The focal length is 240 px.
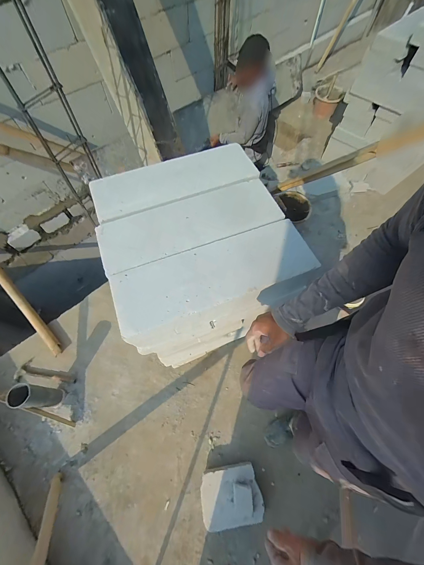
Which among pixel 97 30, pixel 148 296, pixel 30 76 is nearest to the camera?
pixel 148 296

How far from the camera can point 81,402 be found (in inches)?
49.20

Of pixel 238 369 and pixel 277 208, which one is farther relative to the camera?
pixel 238 369

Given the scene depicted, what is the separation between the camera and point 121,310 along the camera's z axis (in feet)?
2.101

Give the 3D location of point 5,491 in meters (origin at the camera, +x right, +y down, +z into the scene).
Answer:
(-0.927, 0.939, 1.061)

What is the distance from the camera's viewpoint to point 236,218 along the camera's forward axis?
0.827 metres

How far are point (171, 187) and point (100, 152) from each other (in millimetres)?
781

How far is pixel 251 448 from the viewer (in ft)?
3.821

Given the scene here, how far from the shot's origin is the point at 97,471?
1128 mm

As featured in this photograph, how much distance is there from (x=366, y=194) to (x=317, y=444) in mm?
1986

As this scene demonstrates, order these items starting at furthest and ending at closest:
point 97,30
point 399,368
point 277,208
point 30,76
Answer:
1. point 30,76
2. point 97,30
3. point 277,208
4. point 399,368

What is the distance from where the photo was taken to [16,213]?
1797 millimetres

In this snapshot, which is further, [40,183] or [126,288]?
[40,183]

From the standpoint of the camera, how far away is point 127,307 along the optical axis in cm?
64.6

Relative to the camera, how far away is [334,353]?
18.97 inches

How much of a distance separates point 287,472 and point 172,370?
73.7cm

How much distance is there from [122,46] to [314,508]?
211.7 centimetres

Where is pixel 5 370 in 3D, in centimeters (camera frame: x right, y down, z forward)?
(-120.2, 51.3, 137.3)

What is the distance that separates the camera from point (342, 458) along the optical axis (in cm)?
48.1

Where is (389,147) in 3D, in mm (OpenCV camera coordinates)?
(724, -549, 963)

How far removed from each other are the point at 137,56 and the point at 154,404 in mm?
1627

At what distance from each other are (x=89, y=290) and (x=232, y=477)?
2146 mm
